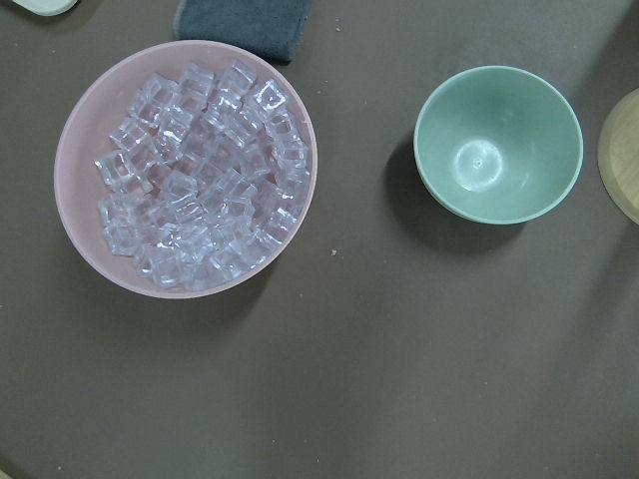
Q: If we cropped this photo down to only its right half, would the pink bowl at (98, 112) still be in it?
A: No
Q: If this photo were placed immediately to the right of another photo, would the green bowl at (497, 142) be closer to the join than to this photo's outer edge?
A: No
